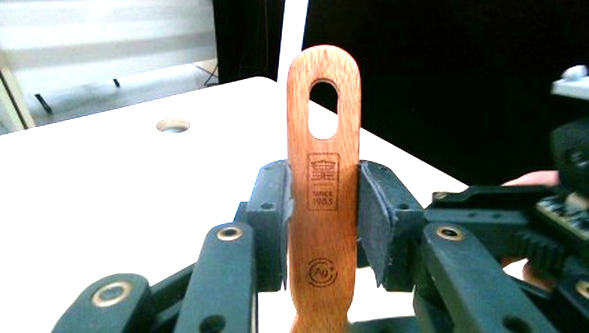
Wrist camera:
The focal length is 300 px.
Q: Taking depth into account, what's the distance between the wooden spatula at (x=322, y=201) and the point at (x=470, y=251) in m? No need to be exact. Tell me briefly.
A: Best guess: 0.04 metres.
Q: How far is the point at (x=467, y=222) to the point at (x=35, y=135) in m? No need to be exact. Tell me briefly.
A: ~0.48 metres
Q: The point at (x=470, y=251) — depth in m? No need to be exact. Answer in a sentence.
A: That's 0.06 metres.
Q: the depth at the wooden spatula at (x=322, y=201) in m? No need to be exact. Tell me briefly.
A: Roughly 0.09 metres from the viewpoint.
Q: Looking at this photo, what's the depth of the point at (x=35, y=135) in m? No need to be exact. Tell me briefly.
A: Approximately 0.38 metres.
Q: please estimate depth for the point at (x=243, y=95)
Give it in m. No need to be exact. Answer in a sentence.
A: It's about 0.55 metres away.
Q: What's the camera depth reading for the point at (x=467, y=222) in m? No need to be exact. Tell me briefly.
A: Somewhere near 0.14 metres.
